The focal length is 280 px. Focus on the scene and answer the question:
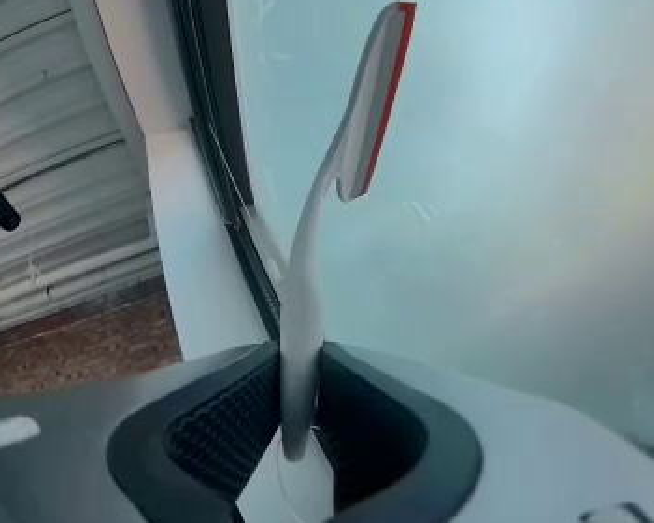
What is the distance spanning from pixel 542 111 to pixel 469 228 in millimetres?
77

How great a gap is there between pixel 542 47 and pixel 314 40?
19.9 cm

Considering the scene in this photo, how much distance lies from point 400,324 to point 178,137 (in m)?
1.283

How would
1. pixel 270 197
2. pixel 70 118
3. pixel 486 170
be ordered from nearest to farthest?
pixel 486 170 → pixel 270 197 → pixel 70 118

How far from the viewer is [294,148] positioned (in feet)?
1.204

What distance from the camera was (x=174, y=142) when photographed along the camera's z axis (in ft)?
3.592

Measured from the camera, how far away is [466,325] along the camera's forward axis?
0.192 meters

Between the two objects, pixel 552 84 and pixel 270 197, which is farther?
pixel 270 197

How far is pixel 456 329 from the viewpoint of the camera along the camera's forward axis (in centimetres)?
20.4

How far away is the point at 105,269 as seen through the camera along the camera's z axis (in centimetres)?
154.2

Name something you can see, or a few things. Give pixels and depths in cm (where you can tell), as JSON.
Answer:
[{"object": "handle", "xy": [307, 282]}, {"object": "red-edged blade", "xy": [370, 103], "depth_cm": 9.4}]

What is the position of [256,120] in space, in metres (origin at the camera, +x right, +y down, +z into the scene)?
(-0.137, -0.273, 0.495)

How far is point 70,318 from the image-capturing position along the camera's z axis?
5.253 feet

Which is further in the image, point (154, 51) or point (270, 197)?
point (154, 51)

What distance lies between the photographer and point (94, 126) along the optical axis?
110.1 cm

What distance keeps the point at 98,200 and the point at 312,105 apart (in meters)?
1.895

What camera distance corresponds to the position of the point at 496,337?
16.8 centimetres

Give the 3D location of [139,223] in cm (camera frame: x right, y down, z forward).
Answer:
(-128.9, -22.2, 170.8)
